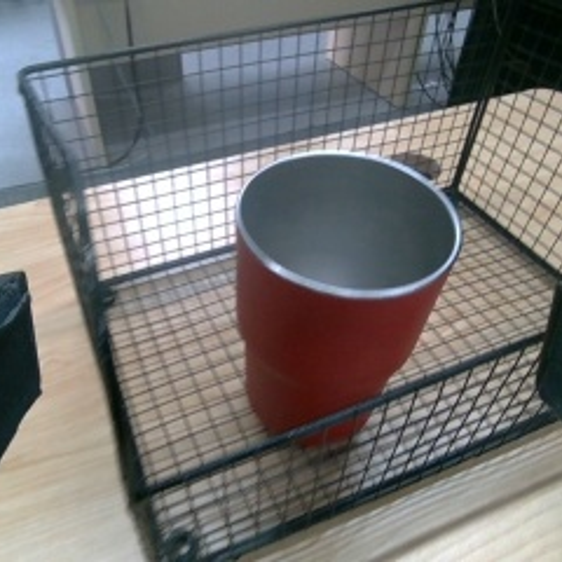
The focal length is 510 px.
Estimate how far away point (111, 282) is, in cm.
36.7
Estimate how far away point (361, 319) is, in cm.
17.8
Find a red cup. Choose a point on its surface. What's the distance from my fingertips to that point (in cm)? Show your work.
Where the fingertips would meet: at (280, 310), depth ≈ 11.2 cm
Red cup: at (350, 230), depth ≈ 24.7 cm
Forward = object depth − fingertip depth = 24.7 − 11.2 = 13.5 cm
Right of the fingertips ≈ 4.7 cm
Down from the fingertips ≈ -3.1 cm
Distance = √(forward² + right² + down²) = √(13.5² + 4.7² + (-3.1)²) = 14.6 cm
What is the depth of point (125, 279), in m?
0.370
